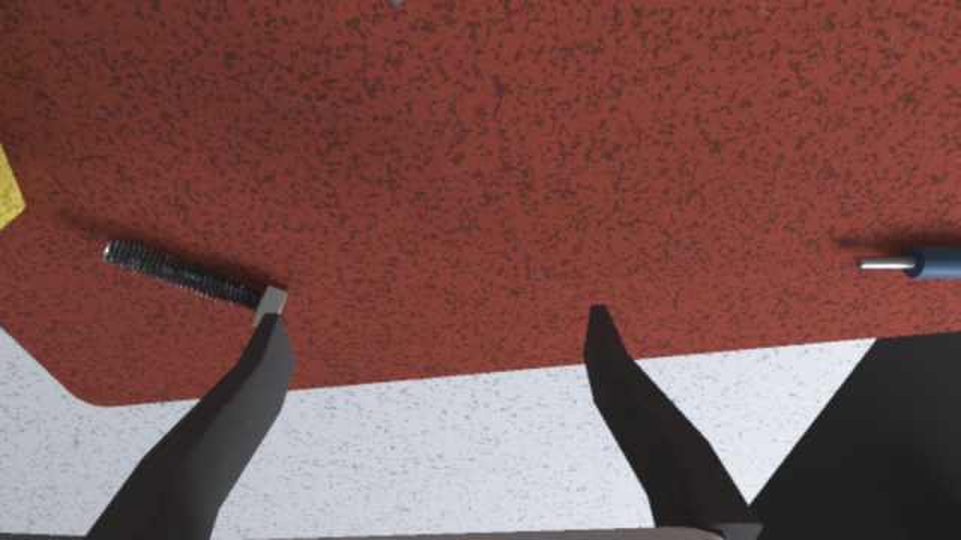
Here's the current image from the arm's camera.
Relative to the jaws, the side-to-side position of point <476, 263> is 1.2 centimetres to the right.
The horizontal offset in the image from the tool tip to the plug is 15.6 centimetres to the right.
To line the gripper up with the bolt at pixel <195, 278>, it needs to move 8.4 centimetres to the left.
Along the camera's viewing axis, the bolt at pixel <195, 278> is 18.7 centimetres out.
The axial distance from the jaws to the plug is 3.1 centimetres.
From the lens, point <748, 363> is about 22.6 centimetres away.
Measured from the camera, point <686, 366> is 22.8 centimetres away.
